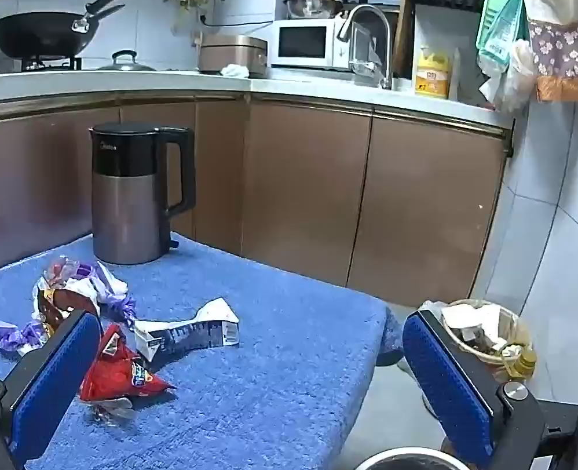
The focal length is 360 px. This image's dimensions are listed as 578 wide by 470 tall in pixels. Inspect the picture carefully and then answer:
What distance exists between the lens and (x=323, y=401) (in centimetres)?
36.1

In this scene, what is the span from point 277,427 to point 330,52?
1.587 m

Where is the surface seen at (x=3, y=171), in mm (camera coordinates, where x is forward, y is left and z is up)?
(468, 496, 102)

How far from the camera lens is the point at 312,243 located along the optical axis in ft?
4.292

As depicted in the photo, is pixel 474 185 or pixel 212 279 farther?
pixel 474 185

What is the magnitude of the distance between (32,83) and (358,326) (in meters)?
0.678

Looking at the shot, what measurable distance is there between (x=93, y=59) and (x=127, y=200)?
95.4cm

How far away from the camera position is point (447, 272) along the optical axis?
1147 mm

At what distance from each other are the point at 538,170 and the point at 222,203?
1014 mm

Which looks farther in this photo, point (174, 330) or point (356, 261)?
point (356, 261)

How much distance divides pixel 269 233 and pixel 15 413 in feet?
4.301

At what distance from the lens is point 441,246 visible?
112.7cm

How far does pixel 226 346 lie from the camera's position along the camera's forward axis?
0.434 m

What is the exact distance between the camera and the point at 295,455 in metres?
0.290

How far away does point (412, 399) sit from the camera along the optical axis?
934 mm

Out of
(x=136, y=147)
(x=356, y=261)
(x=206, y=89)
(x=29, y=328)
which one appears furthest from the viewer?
(x=356, y=261)

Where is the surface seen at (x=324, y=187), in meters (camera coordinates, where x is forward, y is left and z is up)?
(1.218, -0.124, 0.162)

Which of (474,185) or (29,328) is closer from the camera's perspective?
(29,328)

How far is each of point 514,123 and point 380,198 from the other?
50.8 cm

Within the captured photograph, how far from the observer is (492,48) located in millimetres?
710

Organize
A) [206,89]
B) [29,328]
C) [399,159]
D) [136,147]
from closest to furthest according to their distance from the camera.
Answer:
[29,328], [136,147], [206,89], [399,159]

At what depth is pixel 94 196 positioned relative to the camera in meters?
0.567

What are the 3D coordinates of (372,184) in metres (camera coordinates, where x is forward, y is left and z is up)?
(1.150, -0.278, 0.165)
